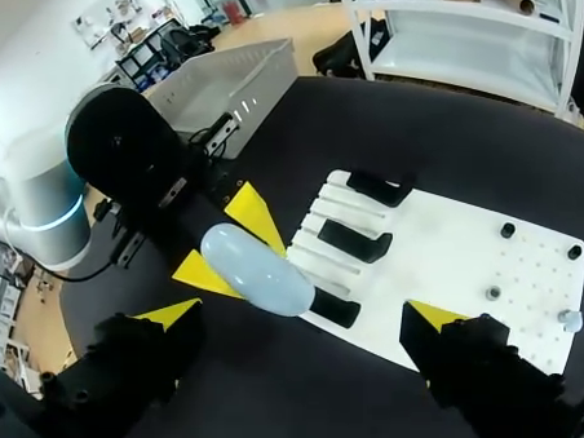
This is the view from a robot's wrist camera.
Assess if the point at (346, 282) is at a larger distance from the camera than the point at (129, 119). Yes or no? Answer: Yes.
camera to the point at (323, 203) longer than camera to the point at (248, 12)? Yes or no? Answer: No.
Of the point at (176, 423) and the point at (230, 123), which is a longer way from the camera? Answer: The point at (176, 423).
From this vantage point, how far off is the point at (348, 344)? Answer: 214 mm.
